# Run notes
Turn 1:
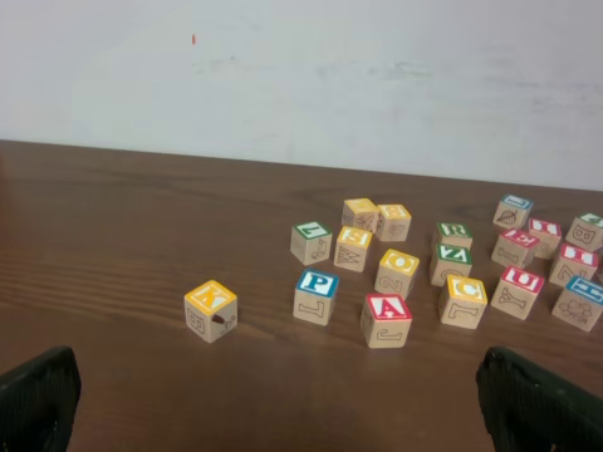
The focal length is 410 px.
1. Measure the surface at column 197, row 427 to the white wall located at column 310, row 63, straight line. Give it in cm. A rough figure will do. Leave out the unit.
46
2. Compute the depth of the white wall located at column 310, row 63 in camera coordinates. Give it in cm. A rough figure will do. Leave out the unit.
55
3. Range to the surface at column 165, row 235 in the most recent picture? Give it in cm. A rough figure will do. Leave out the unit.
43
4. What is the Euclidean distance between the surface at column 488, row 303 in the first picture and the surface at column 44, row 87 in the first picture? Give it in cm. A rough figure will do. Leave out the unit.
65
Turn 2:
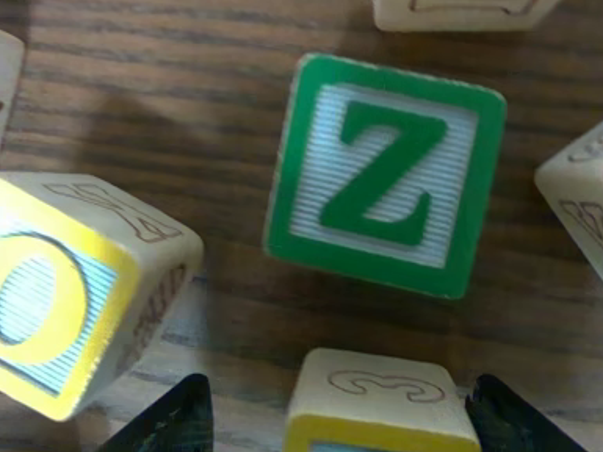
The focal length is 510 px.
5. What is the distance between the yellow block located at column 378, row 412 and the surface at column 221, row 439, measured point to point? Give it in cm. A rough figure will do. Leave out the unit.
5
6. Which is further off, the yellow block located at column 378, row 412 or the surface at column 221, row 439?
surface at column 221, row 439
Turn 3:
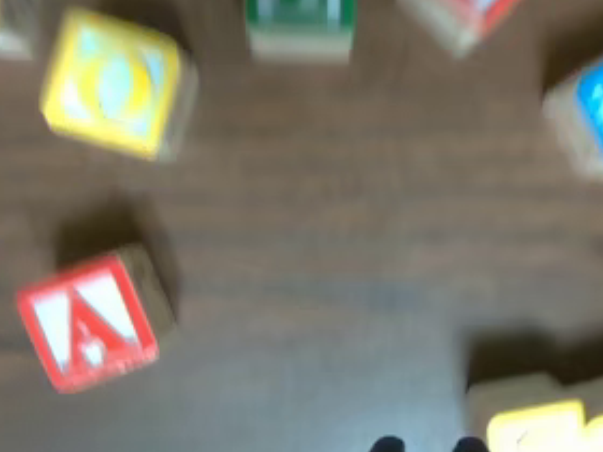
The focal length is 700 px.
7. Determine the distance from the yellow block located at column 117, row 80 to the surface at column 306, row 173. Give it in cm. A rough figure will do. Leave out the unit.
6
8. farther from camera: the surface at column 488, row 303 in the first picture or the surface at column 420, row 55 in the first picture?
surface at column 420, row 55 in the first picture
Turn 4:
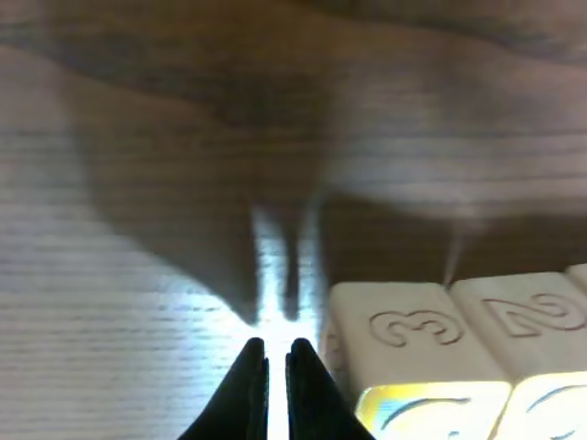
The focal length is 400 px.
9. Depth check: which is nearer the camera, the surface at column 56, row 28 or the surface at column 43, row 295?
surface at column 56, row 28
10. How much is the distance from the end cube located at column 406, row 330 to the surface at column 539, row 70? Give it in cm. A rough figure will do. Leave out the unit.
6
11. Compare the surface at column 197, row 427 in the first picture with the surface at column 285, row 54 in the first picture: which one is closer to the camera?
surface at column 197, row 427 in the first picture
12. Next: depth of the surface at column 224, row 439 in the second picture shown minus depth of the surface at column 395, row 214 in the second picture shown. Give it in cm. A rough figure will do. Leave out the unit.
4
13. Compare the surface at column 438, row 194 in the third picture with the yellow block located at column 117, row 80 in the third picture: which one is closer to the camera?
yellow block located at column 117, row 80 in the third picture
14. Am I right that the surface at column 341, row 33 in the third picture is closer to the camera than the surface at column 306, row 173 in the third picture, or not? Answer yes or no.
yes
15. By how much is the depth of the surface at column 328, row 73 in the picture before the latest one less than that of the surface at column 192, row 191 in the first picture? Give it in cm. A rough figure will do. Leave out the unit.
30
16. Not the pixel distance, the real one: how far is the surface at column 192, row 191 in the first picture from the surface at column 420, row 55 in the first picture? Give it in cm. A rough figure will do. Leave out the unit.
34
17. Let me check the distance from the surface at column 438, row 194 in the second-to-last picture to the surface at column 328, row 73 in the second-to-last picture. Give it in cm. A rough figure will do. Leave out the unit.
5
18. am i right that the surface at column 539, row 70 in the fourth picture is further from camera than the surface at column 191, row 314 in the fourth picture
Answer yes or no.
no
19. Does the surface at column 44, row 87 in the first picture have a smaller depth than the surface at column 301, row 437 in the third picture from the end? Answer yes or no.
no
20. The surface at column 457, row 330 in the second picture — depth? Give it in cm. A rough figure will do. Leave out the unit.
10
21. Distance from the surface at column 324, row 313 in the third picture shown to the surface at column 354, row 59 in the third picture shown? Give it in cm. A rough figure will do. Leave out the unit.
8
